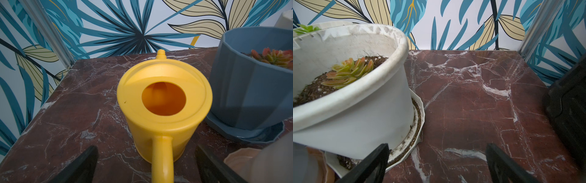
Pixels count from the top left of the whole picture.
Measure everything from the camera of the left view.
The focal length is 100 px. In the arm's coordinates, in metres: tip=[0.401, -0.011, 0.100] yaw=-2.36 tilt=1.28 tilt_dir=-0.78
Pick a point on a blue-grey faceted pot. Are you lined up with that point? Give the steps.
Blue-grey faceted pot: pixel (253, 88)
Where the gripper would land, going straight down: (148, 171)
Offset right in the picture ≈ 0.126 m
Offset up in the picture ≈ 0.054 m
Picture right, in the arm's axes = (cos(yaw), sin(yaw)) = (cos(-2.36), sin(-2.36)) = (-0.710, -0.704)
Picture up, in the arm's axes = (-sin(yaw), cos(yaw)) = (0.704, -0.710)
Move = offset right * picture right + offset up * picture up = 0.126 * (-0.710, -0.704) + 0.054 * (0.704, -0.710) = (-0.051, -0.127) m
New position = tip + move = (0.401, -0.011) + (-0.051, -0.127) = (0.350, -0.138) m
Length of the move = sqrt((-0.051)^2 + (-0.127)^2) = 0.137 m
Lined up (within 0.02 m)? 0.137 >= 0.02, so no
